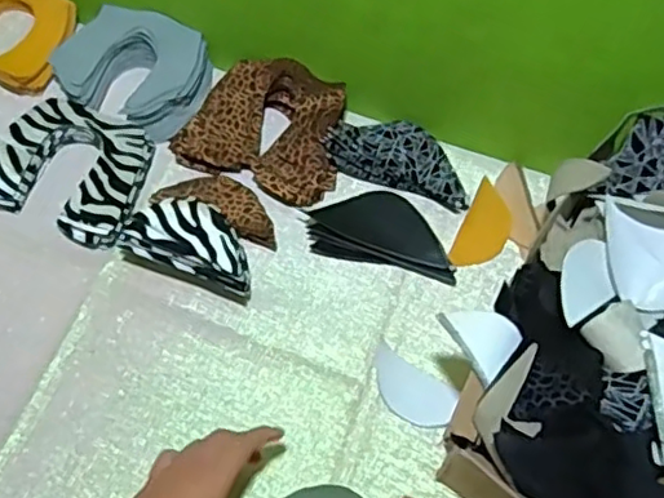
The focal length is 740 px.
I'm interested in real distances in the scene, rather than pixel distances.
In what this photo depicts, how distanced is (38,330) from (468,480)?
384mm

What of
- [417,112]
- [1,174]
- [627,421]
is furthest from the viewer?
[417,112]

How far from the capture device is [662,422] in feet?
1.678

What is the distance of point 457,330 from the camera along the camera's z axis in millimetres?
552

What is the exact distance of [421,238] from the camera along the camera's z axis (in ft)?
2.294

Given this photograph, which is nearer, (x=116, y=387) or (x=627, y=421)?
(x=627, y=421)

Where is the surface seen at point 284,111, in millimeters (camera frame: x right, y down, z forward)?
(-50, -147, 778)

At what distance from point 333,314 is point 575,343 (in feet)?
0.707

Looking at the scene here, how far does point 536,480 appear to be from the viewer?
0.483 metres

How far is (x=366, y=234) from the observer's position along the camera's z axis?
27.74 inches

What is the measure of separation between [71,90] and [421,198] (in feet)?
1.249

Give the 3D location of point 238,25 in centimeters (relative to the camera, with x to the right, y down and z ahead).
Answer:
(-9.7, -23.1, 74.7)

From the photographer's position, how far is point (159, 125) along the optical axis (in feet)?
2.431

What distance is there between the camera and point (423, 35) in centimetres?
68.3

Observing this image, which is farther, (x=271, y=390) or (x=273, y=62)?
(x=273, y=62)

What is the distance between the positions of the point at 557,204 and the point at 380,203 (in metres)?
0.170

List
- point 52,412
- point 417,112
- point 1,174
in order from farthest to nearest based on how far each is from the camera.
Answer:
point 417,112 > point 1,174 > point 52,412

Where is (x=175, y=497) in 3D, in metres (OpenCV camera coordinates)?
(-0.108, 0.170, 0.509)

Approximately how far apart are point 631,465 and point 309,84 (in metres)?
0.462

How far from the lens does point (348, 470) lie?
0.606 m

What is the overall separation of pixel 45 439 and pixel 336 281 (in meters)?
0.281

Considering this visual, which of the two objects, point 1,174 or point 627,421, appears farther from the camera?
point 1,174

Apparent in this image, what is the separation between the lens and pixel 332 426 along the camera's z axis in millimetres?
622
